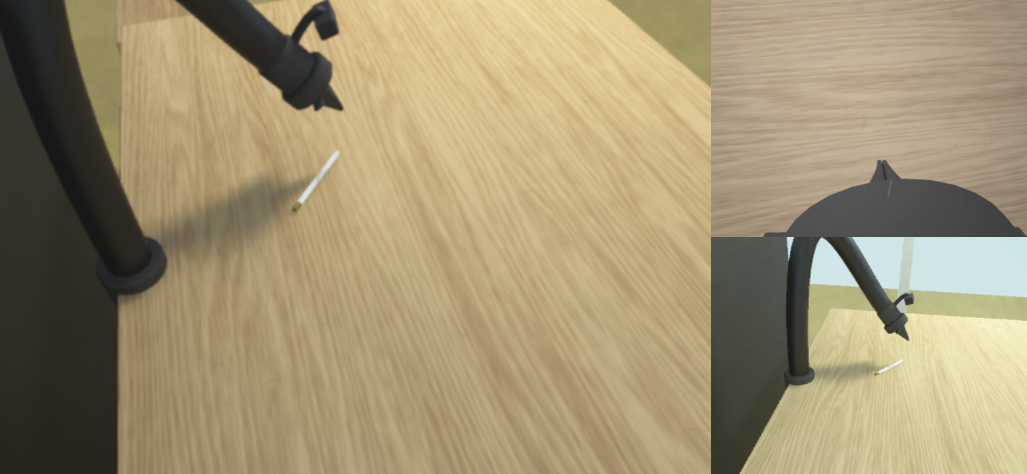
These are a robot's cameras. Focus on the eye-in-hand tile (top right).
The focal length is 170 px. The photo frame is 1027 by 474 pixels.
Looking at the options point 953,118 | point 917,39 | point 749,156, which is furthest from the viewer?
point 917,39

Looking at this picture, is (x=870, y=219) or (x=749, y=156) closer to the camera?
(x=870, y=219)

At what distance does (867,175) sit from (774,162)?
109 millimetres

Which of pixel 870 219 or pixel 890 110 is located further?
pixel 890 110

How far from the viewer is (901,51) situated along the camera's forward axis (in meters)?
0.256

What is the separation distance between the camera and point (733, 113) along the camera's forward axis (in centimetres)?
21.2

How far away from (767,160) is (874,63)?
0.188 meters

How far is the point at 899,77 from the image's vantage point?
0.241 m

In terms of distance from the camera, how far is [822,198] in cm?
18.5

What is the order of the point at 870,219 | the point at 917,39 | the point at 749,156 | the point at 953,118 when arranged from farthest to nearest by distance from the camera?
the point at 917,39 > the point at 953,118 > the point at 749,156 > the point at 870,219

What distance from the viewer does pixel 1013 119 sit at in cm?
22.7

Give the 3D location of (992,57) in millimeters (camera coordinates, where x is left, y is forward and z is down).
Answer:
(-191, 260, -94)

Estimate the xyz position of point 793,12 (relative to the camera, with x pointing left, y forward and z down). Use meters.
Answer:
(0.122, 0.272, -0.172)

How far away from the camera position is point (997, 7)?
0.297 m

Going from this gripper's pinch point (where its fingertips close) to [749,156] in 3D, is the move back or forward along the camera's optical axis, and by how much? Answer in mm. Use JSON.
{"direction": "forward", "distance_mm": 76}

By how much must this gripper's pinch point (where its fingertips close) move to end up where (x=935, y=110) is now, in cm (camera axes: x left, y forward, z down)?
(-8.0, 10.6, -4.3)

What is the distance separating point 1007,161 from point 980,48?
17.2 cm

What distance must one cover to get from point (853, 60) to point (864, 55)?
1.9cm

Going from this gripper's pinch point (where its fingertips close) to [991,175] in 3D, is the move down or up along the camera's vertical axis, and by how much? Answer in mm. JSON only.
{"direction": "down", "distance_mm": 36}

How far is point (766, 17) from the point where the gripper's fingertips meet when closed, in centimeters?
29.4

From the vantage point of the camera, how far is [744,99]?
21.9 centimetres

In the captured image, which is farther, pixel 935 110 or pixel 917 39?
pixel 917 39

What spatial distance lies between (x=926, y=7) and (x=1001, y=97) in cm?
19.1

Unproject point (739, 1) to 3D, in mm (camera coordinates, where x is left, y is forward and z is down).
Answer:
(211, 274, -190)

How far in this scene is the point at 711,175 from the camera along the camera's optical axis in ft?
0.617

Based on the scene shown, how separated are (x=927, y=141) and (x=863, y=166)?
86 millimetres

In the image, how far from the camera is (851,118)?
0.713ft
